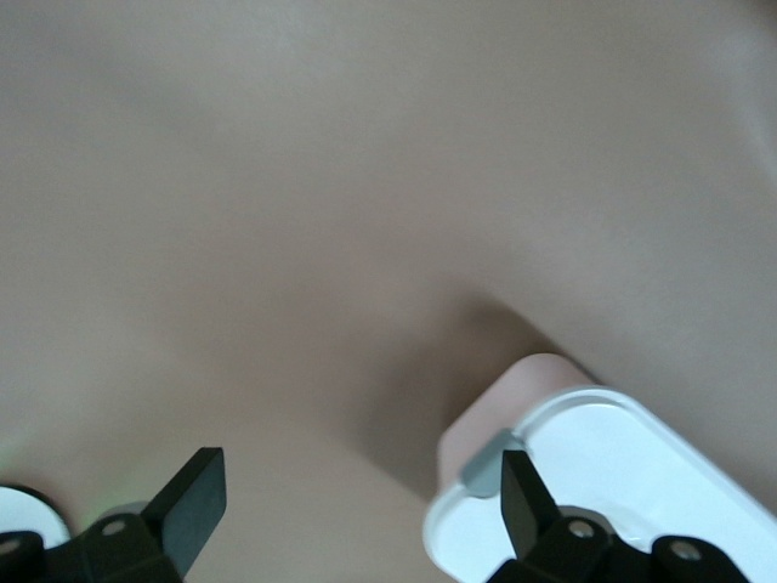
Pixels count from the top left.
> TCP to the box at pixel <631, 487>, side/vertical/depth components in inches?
right 8.7 in; down 5.0 in; forward 9.3 in
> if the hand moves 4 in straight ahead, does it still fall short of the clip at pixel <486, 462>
yes
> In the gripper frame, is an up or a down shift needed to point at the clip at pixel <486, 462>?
down
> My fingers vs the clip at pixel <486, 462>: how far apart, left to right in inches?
right 3.6 in
